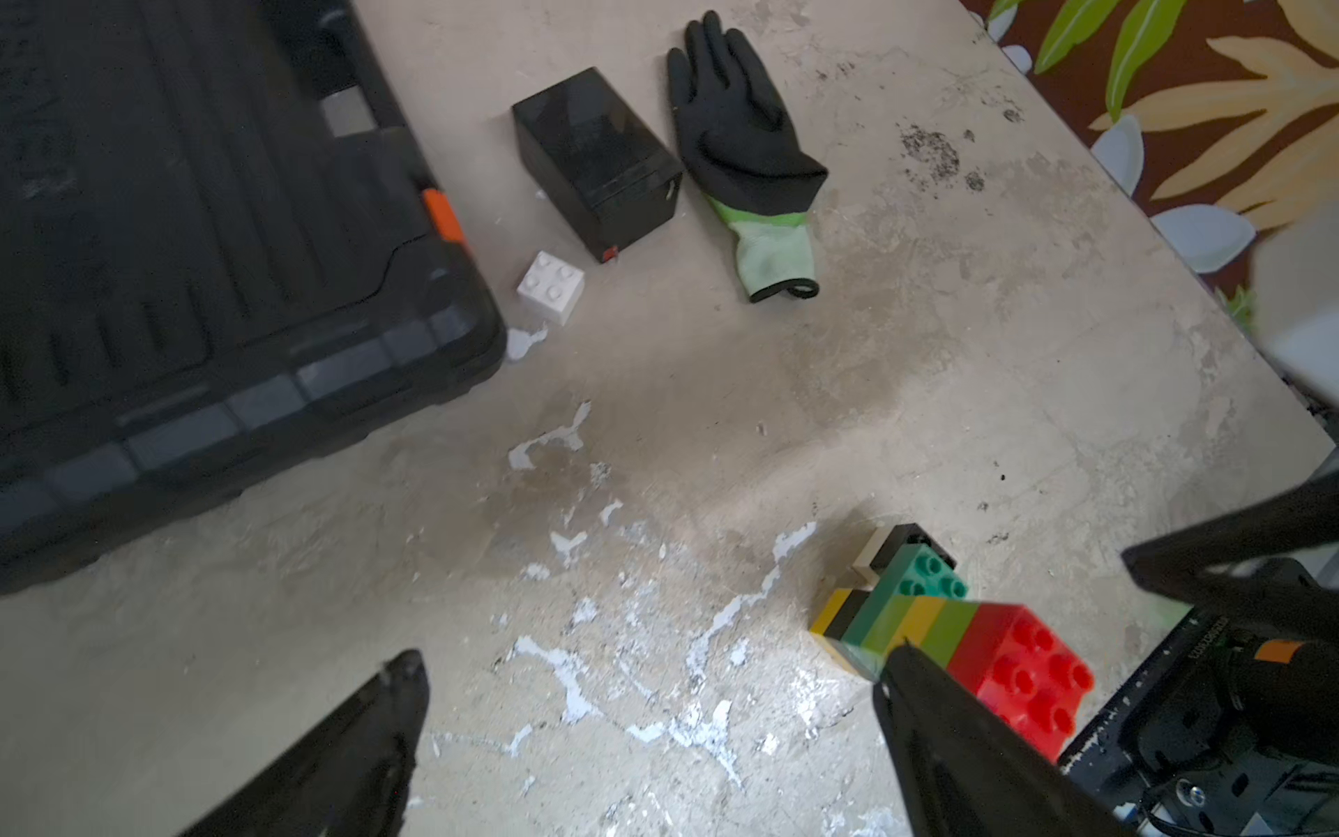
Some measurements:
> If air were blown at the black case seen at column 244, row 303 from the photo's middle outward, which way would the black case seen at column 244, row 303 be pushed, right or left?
left
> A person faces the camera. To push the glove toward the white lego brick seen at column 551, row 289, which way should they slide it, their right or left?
right
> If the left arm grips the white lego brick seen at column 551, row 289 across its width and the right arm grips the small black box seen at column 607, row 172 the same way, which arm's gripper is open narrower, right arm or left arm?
left arm
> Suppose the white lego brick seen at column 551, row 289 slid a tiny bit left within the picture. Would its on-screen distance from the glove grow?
yes
